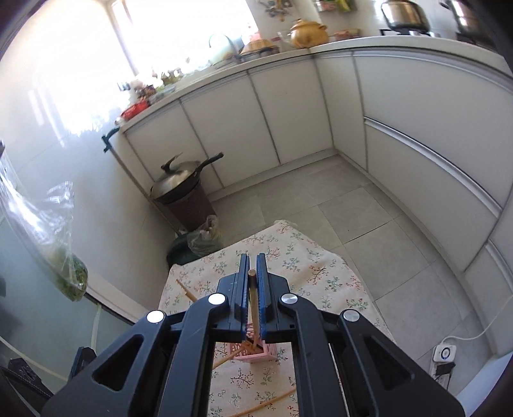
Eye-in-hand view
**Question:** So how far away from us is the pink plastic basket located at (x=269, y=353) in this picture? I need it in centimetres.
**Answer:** It's roughly 30.7 centimetres from the lens.

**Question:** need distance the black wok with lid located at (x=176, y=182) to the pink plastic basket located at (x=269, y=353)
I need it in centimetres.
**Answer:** Best guess: 83.5 centimetres.

